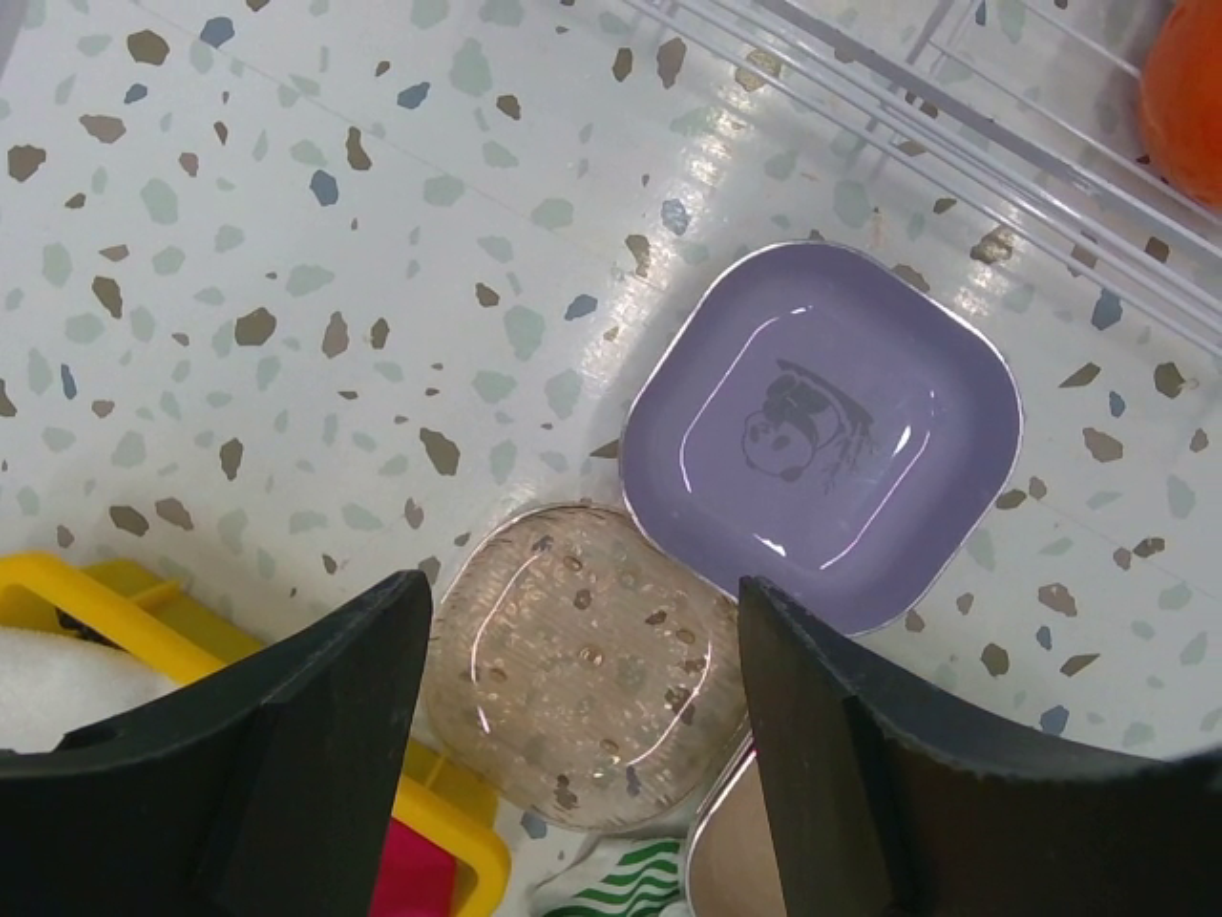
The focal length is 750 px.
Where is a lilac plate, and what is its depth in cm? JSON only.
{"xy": [821, 438], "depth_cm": 33.3}
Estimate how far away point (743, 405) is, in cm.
33.2
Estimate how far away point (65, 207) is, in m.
0.34
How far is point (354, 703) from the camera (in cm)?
10.4
